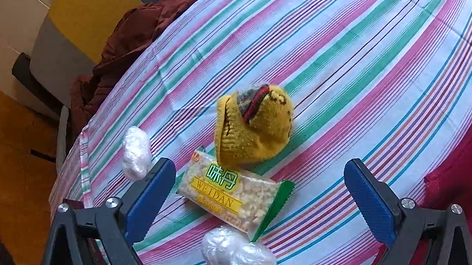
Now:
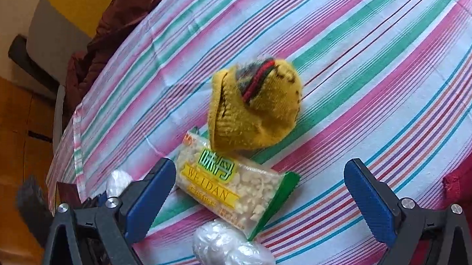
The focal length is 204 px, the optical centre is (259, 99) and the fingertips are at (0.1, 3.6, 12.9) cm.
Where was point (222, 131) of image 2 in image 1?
[227, 147]
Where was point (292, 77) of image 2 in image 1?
[284, 100]
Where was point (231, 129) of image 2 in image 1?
[234, 145]
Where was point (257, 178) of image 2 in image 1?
[258, 186]
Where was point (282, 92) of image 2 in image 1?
[275, 112]
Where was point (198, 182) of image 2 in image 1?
[206, 192]
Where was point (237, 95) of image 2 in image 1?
[238, 116]
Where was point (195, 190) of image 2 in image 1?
[203, 199]
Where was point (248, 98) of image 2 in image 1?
[247, 119]
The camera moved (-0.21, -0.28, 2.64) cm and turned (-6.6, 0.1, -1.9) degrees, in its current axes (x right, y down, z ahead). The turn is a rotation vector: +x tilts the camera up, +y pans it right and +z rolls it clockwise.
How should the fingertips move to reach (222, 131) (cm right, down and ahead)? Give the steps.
Match in image 1: (227, 147)
Lens distortion: small
Corrected for the turn = (227, 147) rotated by (6.6, -0.1, 1.9) degrees = (226, 122)
Parallax in y = 122 - 131 = -9 px, too small to triangulate
Estimated depth ≈ 13.6 cm
Right of the camera = (x - centre x) × depth / focal length = (222 - 259) × 13.6 / 204 = -2.5 cm
Down from the camera = (y - centre y) × depth / focal length = (131 - 99) × 13.6 / 204 = 2.1 cm
From the fingertips = (right, down, depth) - fingertips = (-2.5, 2.1, 13.6) - (0.1, 3.6, 12.9) = (-2.6, -1.5, 0.7) cm
If I closed now, would that point be between the fingertips? maybe
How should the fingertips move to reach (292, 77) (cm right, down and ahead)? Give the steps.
Match in image 1: (284, 100)
Lens distortion: small
Corrected for the turn = (284, 100) rotated by (6.6, -0.1, 1.9) degrees = (284, 77)
Parallax in x = 284 - 292 = -8 px, too small to triangulate
Estimated depth ≈ 12.5 cm
Right of the camera = (x - centre x) × depth / focal length = (292 - 259) × 12.5 / 204 = 2.0 cm
Down from the camera = (y - centre y) × depth / focal length = (77 - 99) × 12.5 / 204 = -1.3 cm
From the fingertips = (right, down, depth) - fingertips = (2.0, -1.3, 12.5) - (0.1, 3.6, 12.9) = (1.9, -4.9, -0.4) cm
If I closed now, would that point be between the fingertips? no
